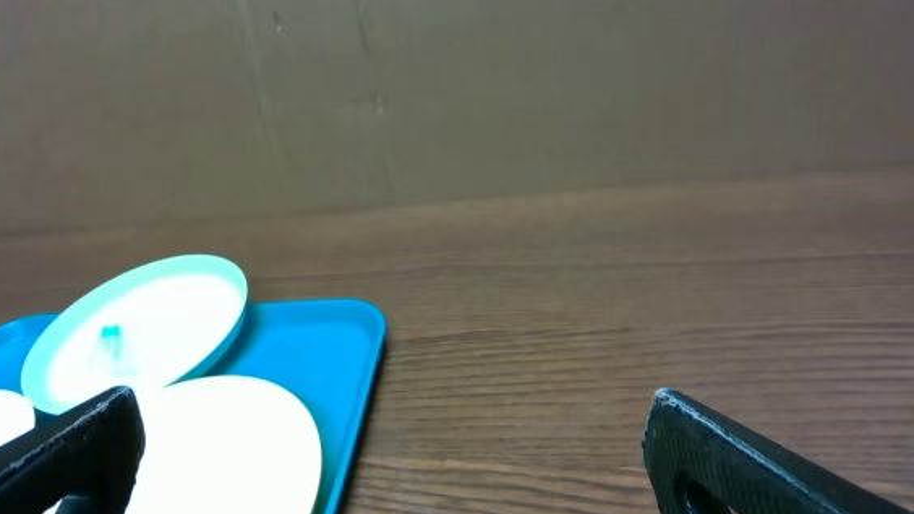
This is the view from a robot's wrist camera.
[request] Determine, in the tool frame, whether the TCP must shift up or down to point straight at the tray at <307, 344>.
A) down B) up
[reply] A
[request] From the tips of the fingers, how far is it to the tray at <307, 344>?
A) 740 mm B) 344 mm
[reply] B
